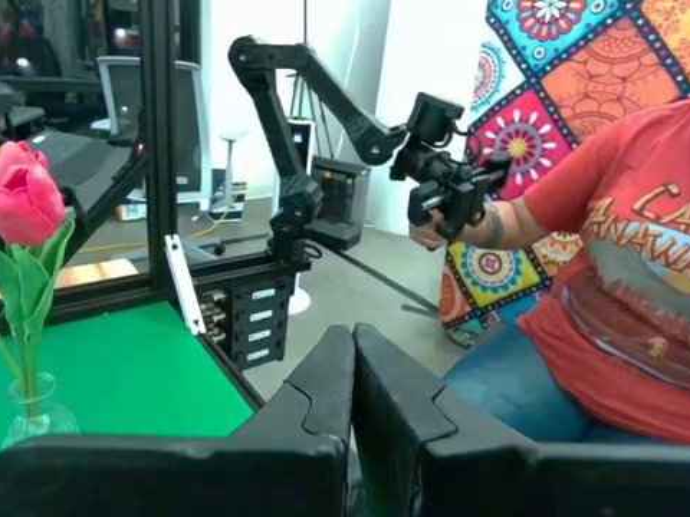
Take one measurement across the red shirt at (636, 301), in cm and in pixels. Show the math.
Actual size ≈ 47.9 cm
Endpoints: (636, 114), (636, 431)
Apparent size = 431 - 114 = 317 px
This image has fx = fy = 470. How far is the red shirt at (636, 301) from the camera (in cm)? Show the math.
Depth = focal length × actual size / apparent size = 470 × 47.9 / 317 = 71.0 cm
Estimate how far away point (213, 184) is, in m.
2.322
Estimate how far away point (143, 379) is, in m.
0.563
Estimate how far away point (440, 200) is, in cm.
63.3
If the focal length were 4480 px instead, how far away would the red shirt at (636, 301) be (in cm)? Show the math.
Depth = focal length × actual size / apparent size = 4480 × 47.9 / 317 = 676.9 cm
